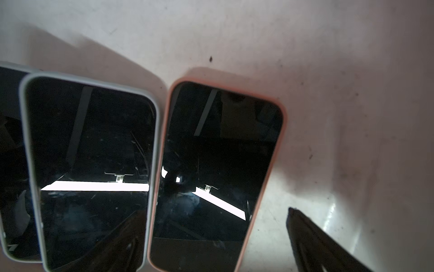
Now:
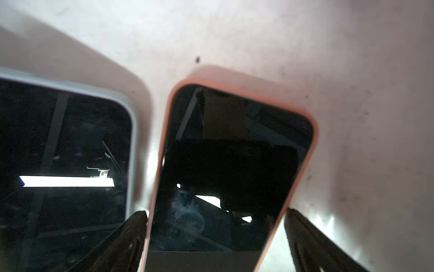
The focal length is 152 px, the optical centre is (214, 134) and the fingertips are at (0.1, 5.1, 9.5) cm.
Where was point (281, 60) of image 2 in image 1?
[277, 54]
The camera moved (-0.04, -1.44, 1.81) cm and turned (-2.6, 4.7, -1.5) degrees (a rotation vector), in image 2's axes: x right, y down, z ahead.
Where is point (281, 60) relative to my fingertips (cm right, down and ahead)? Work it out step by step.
In image 1: (277, 54)
Lens distortion: small
With the camera's turn undone = (277, 54) rotated by (2.6, -4.7, 1.5) degrees = (266, 49)
Shift in x = 266 − 281 = -15 px
Pixels from centre = 266 − 214 = 52 px
Depth = (focal length × move right − pixels from centre × move ahead) ÷ shift = (152 × (-0.04) − 52 × 1.81) ÷ (-15) = (-6.08 − 94.12) ÷ (-15) = -100.2 ÷ (-15) = 6.7 cm
Right of the camera ≈ 2.9 cm
Down from the camera ≈ -3.0 cm
Offset = (right, down, depth) − fingertips = (2.9, -3.0, 6.7) − (0.1, 5.1, 9.5) = (2.8, -8.1, -2.8) cm
Would closing now pinch that exact spot? no
